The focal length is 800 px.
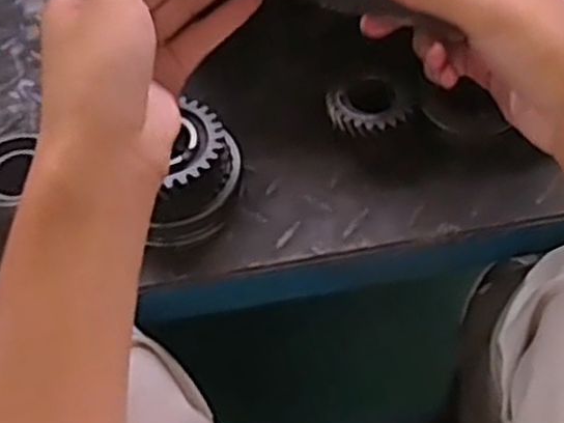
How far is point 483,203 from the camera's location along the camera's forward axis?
47.6 centimetres

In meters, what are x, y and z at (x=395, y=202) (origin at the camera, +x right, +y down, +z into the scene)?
(0.070, -0.006, 0.483)

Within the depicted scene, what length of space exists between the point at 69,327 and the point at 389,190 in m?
0.233

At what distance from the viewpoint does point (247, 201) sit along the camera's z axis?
0.489 metres

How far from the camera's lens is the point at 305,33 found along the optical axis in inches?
20.18

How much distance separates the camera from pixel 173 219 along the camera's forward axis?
44.1 centimetres

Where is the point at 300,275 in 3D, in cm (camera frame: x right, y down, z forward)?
(1.2, 3.6, 47.0)

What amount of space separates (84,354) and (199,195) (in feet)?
0.495

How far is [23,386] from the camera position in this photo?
0.301 m

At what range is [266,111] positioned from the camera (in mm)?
509

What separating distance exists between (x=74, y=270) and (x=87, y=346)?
2.9 centimetres

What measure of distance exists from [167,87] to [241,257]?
118 mm

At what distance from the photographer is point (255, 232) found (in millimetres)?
469

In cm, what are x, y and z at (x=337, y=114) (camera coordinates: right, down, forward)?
(3.5, -6.0, 48.7)

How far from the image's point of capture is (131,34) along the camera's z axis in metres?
0.334

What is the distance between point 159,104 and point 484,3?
0.156m

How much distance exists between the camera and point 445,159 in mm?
488
